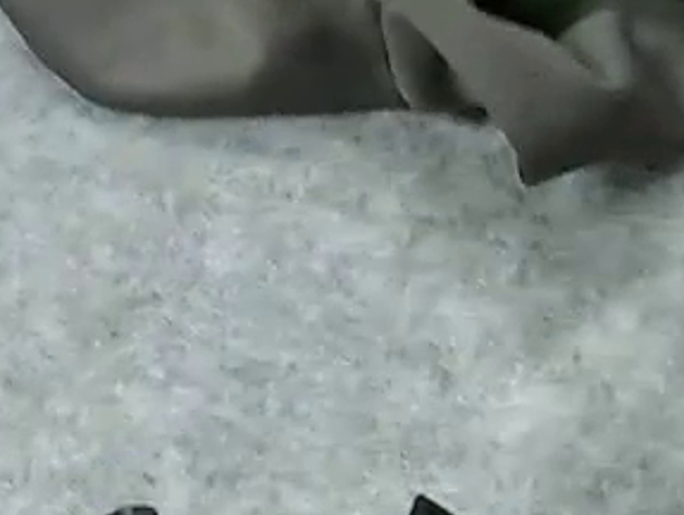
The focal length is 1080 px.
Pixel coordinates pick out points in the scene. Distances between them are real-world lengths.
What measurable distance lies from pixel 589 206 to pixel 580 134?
33mm

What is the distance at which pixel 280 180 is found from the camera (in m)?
0.231

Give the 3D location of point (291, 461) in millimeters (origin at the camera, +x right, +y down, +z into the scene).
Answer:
(-10, 41, 215)

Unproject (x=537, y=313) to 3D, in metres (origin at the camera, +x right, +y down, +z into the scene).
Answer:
(0.037, 0.011, 0.213)

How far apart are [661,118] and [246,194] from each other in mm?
82

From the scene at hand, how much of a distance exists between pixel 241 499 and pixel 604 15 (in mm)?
113

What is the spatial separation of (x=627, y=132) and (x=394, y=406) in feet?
0.214

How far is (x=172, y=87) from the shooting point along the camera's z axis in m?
0.229

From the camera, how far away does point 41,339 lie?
233 mm

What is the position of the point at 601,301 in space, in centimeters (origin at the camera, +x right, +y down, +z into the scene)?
(4.8, 0.9, 21.2)

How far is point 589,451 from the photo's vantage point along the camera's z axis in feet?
0.671

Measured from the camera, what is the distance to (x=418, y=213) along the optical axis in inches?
8.80

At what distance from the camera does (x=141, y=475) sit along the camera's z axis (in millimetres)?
220

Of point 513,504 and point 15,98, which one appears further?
point 15,98

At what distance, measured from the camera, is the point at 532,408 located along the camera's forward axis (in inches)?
8.22

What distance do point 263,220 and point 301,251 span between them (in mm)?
11

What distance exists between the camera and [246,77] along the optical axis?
0.220 metres

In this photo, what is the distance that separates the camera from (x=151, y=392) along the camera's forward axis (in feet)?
0.737

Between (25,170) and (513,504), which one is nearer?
(513,504)

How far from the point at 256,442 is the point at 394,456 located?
1.10 inches
